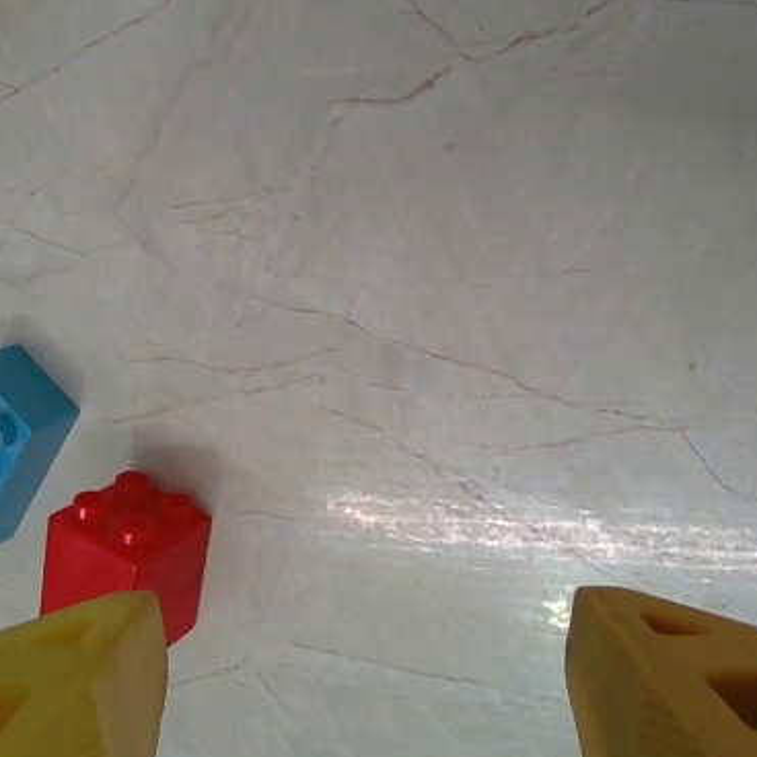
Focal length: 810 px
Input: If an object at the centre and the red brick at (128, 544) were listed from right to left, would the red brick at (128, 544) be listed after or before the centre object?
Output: after
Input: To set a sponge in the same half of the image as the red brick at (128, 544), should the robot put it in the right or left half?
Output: left
